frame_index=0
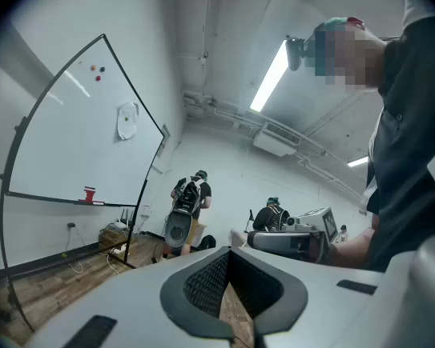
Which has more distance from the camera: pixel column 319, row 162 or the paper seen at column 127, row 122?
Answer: pixel column 319, row 162
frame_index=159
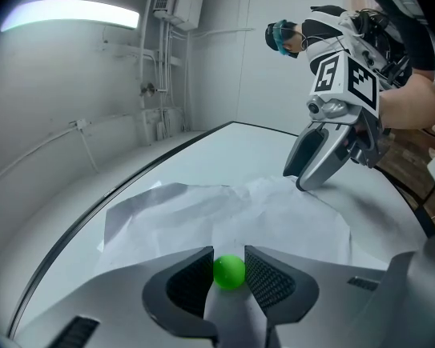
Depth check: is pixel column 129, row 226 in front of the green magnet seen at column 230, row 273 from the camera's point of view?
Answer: no
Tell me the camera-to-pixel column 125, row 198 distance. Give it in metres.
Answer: 0.16 metres
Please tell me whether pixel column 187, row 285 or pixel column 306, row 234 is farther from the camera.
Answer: pixel column 306, row 234
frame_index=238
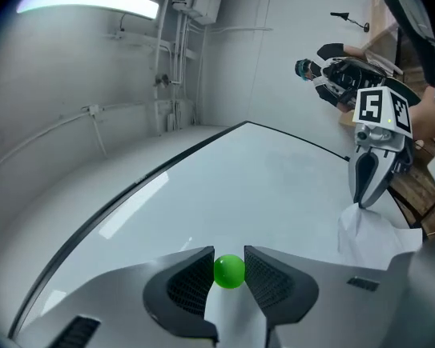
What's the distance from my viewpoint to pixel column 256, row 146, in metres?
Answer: 0.35 metres
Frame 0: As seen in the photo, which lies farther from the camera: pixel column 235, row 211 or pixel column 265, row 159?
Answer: pixel column 265, row 159
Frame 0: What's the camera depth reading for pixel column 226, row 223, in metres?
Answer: 2.62 metres
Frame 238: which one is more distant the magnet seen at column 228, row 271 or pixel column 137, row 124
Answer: pixel column 137, row 124
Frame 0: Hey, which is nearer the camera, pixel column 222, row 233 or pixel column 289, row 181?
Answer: pixel column 222, row 233
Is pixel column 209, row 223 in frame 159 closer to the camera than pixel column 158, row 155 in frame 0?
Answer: yes
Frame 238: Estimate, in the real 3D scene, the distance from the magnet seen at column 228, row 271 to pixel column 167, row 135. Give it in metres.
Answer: 1.91 metres
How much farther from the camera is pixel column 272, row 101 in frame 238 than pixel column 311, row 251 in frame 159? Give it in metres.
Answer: 1.56 metres
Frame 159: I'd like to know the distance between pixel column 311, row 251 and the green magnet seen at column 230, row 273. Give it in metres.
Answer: 0.09 metres
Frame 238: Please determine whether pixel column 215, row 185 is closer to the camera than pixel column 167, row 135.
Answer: yes
